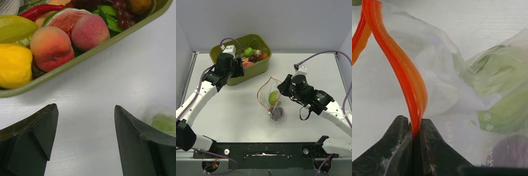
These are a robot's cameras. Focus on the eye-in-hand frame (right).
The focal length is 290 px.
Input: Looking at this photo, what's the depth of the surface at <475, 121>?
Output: approx. 13 in
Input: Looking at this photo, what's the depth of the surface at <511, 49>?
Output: approx. 14 in
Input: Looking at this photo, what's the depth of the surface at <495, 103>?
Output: approx. 13 in
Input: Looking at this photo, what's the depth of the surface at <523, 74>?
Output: approx. 13 in
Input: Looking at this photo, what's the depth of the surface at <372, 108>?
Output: approx. 19 in
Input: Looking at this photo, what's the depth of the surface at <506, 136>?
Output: approx. 14 in
